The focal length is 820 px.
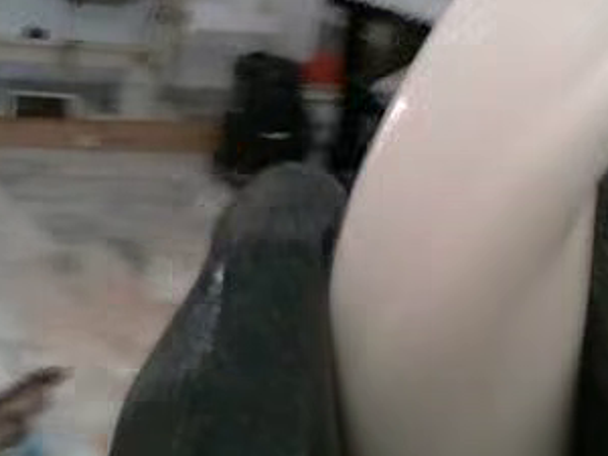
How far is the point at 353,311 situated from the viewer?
0.208 feet

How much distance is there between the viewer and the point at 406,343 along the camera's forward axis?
0.061 metres

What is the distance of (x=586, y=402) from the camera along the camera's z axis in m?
0.061

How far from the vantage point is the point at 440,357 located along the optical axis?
6.1 cm

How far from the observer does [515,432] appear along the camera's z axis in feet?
0.204

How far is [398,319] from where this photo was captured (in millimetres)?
61

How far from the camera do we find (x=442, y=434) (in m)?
0.063
